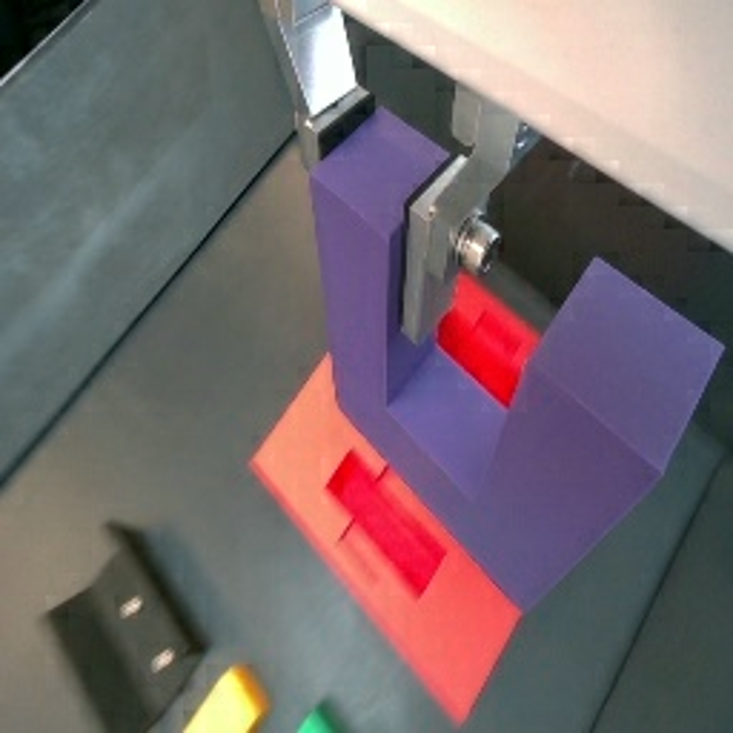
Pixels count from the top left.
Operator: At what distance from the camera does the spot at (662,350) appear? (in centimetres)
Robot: 9.8 cm
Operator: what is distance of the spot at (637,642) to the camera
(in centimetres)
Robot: 36.2 cm
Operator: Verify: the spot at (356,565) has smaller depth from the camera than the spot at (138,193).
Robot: Yes
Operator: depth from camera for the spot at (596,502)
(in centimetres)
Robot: 10.8 cm
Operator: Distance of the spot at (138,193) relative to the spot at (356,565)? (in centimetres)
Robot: 39.2 cm
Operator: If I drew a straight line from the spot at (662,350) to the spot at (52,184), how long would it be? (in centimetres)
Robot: 55.8 cm
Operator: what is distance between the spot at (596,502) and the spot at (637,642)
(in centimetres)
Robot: 33.9 cm
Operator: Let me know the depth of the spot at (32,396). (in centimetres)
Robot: 48.0 cm
